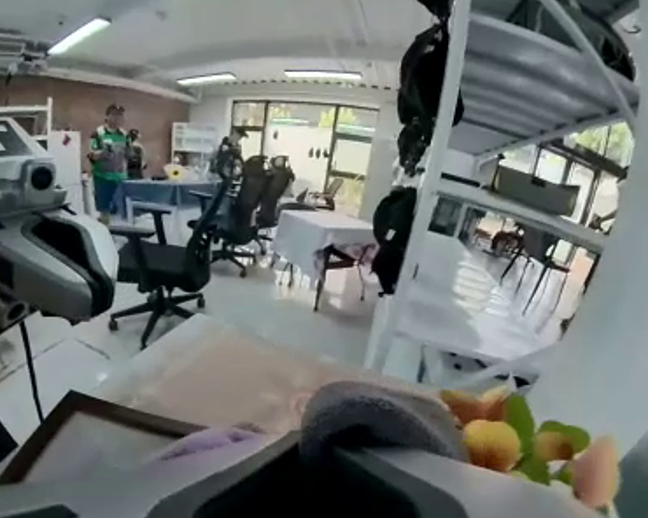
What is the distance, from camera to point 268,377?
284 millimetres

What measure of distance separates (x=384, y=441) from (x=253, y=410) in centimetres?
20.0

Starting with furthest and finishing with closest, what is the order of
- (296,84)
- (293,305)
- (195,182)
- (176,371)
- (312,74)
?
(296,84) > (312,74) > (195,182) > (293,305) > (176,371)

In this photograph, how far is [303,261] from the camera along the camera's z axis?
192.6cm

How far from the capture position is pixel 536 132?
1.059 m

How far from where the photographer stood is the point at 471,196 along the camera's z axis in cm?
55.9

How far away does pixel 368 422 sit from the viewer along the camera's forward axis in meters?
0.084

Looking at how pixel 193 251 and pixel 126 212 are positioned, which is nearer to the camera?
pixel 193 251

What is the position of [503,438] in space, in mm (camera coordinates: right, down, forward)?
(84, 78, 90)

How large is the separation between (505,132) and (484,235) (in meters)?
3.701

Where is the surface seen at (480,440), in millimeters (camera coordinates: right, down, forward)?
(72, 78, 92)

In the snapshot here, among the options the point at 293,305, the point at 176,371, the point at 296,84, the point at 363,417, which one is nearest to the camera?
the point at 363,417

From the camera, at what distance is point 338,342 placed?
1675mm

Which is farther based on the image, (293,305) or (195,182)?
(195,182)

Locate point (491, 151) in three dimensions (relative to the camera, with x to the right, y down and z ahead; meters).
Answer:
(1.169, -0.794, 1.695)

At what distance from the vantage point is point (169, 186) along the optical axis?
2210mm

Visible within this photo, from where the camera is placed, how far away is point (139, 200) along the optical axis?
2365 mm

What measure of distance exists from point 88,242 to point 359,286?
2508 mm

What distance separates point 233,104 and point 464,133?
499.6 cm

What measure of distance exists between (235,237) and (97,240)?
7.473ft

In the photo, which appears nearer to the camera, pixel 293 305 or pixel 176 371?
pixel 176 371

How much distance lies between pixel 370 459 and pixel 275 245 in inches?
87.33

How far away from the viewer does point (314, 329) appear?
1774mm
